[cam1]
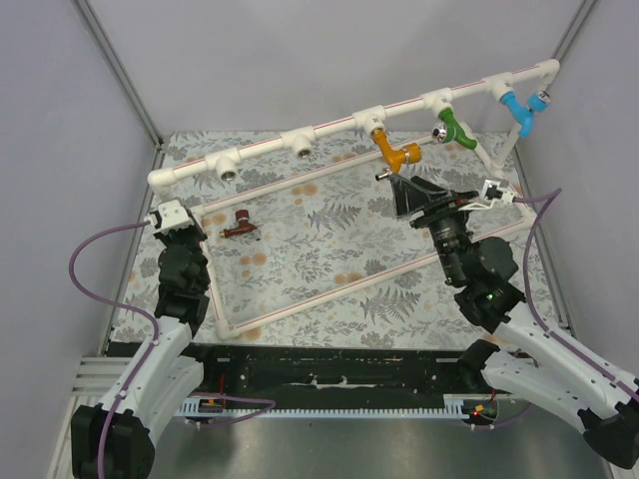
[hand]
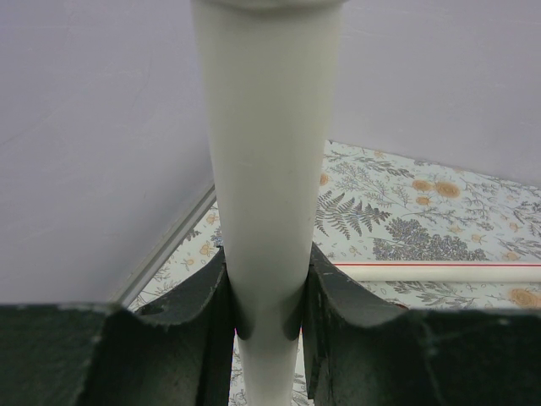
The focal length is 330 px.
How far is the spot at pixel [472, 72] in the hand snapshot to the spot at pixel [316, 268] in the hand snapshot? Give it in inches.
around 20.3 in
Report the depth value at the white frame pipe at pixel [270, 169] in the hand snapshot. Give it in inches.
around 2.8 in
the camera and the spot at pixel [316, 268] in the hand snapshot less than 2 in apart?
no
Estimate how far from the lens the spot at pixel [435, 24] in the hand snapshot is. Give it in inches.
around 18.3 in
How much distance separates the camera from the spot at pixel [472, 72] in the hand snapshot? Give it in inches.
around 19.1 in
